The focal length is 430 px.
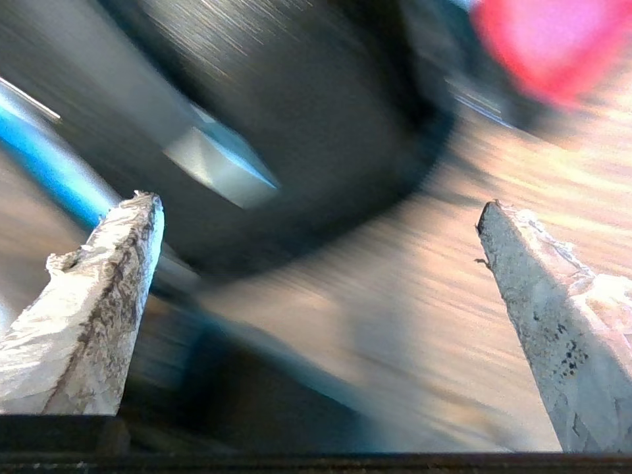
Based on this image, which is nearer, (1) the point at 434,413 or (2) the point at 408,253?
(2) the point at 408,253

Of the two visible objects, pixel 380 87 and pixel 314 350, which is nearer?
pixel 380 87

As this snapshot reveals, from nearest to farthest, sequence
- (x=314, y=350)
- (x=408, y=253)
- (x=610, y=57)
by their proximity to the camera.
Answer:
(x=610, y=57), (x=408, y=253), (x=314, y=350)

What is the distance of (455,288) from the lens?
42.5 centimetres

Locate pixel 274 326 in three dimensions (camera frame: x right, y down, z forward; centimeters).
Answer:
(-5.3, 11.3, 52.9)

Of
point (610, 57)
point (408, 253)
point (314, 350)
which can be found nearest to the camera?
point (610, 57)

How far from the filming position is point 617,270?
37.2cm

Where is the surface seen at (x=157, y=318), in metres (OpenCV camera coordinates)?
(-0.190, 0.097, 0.493)

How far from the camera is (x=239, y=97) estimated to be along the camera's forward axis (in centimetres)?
33.4

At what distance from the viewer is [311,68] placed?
31.3 centimetres

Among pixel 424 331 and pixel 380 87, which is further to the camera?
pixel 424 331

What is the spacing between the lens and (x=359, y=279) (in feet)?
1.46

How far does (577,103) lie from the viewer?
0.30 meters

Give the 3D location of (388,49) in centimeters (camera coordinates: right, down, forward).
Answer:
(4.9, -12.9, 29.5)

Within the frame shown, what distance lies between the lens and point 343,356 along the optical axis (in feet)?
1.76

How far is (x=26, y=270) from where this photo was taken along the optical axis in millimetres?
581

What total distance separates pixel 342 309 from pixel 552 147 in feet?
0.85

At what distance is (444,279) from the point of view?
1.380ft

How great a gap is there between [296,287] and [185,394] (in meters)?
0.17

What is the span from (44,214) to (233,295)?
251 millimetres

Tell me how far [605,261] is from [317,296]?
0.27 meters

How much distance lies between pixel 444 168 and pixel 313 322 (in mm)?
246

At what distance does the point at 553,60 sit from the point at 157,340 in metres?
0.45
